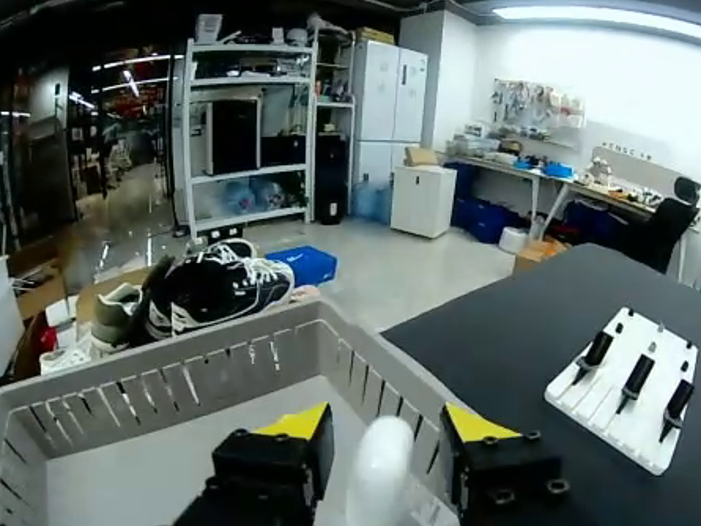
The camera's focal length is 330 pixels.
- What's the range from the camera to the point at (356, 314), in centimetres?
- roughly 180.8 centimetres
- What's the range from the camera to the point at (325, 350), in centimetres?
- roughly 30.1 centimetres
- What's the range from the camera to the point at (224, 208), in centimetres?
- roughly 298.7 centimetres
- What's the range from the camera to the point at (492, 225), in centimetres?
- roughly 283.1 centimetres
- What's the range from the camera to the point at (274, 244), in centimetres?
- roughly 274.9 centimetres
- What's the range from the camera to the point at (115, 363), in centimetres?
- roughly 20.4 centimetres
